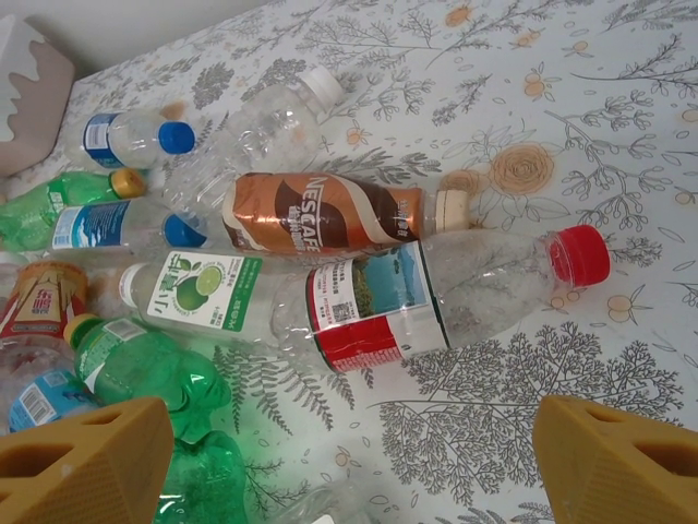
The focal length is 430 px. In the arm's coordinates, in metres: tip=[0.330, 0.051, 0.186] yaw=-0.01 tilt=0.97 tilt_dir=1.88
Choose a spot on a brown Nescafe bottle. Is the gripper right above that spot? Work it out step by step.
Brown Nescafe bottle: pixel (327, 213)
Spot straight below the gripper: (484, 444)
Offset right in the picture ≈ -0.068 m
Offset up in the picture ≈ 0.133 m
Picture right, in the arm's axes = (cos(yaw), sin(yaw)) = (cos(-0.01), sin(-0.01)) = (1.000, -0.010)
Picture up, in the arm's axes = (-sin(yaw), cos(yaw)) = (0.010, 1.000)
Move = offset right · picture right + offset up · picture up = -0.068 · (1.000, -0.010) + 0.133 · (0.010, 1.000) = (-0.067, 0.134) m
Goal = tip + move = (0.330, 0.051) + (-0.067, 0.134) = (0.263, 0.185) m
Length of the move = √((-0.067)² + 0.134²) = 0.150 m
Lined up (within 0.02 m)? 0.150 ≥ 0.02, so no
